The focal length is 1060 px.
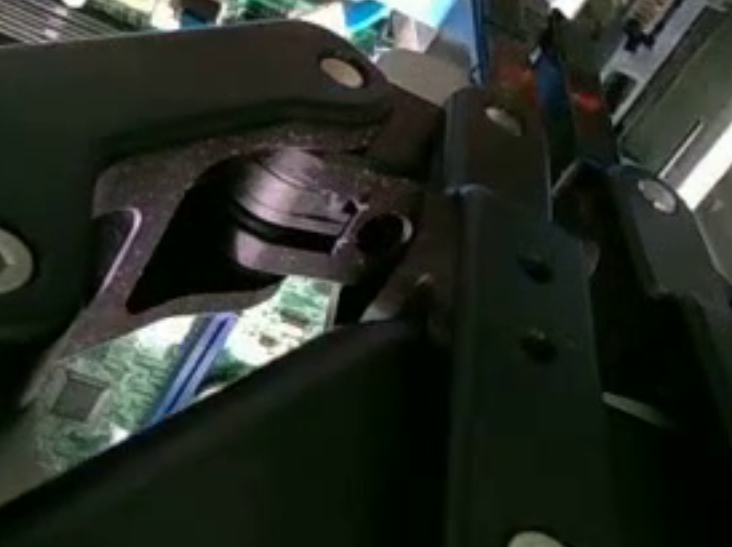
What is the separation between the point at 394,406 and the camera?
8.5 cm

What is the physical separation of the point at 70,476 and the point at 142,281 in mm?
35

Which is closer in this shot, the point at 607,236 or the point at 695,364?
the point at 695,364

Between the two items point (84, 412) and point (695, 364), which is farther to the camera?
point (84, 412)

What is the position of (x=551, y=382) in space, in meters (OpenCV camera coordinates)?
(0.014, 0.008, 0.082)

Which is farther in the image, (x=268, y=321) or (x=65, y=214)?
(x=268, y=321)

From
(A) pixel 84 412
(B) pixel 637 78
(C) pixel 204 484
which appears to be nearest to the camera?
(C) pixel 204 484

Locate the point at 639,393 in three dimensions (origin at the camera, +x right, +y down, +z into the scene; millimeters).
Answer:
(26, 11, 101)

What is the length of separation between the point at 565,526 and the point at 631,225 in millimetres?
54

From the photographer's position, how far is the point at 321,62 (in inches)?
4.41

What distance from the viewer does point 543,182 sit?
0.11m

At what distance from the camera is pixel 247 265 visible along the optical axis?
11.0 centimetres

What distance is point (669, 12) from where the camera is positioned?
166mm

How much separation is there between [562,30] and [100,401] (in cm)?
30.2

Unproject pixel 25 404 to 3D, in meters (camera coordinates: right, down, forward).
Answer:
(-0.023, 0.009, 0.076)

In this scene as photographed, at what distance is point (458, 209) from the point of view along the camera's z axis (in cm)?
9.8

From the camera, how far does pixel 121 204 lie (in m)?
0.09

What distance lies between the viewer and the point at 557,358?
85mm

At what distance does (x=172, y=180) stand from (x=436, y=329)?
0.03 m

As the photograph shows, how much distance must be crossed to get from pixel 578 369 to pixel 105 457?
3.6cm

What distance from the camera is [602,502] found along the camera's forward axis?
7.4 cm

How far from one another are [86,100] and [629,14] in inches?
4.31

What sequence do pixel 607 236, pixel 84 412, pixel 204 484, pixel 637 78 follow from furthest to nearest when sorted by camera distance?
pixel 84 412 > pixel 637 78 > pixel 607 236 > pixel 204 484
